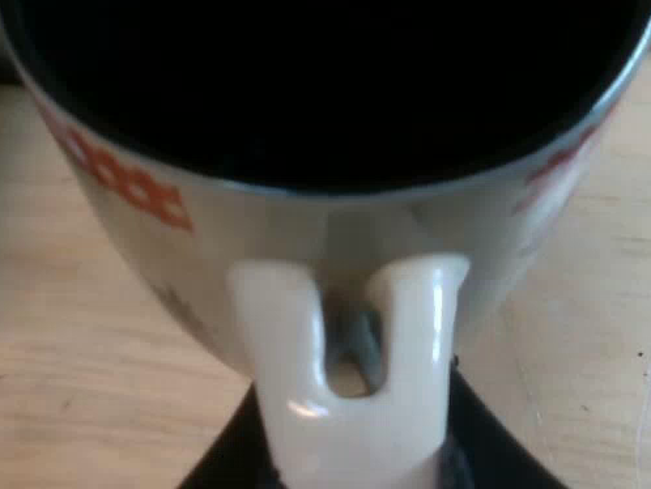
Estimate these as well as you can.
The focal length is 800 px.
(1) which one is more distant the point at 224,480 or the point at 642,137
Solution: The point at 642,137.
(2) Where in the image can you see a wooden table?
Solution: 28,421
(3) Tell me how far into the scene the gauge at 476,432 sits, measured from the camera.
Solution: Gauge not found.
